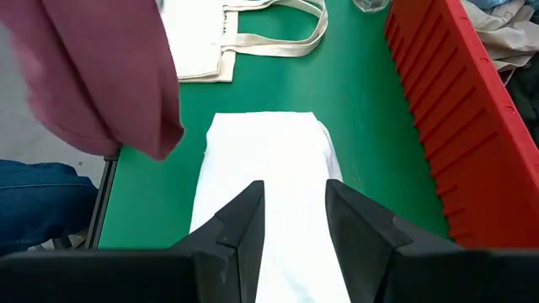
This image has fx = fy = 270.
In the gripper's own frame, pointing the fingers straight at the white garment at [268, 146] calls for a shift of 0.6 inches left and 3.2 inches down.
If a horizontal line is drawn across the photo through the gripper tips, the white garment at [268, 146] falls above it.
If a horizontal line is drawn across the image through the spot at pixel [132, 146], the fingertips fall below it.
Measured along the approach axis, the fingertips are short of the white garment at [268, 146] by 11.6 inches.
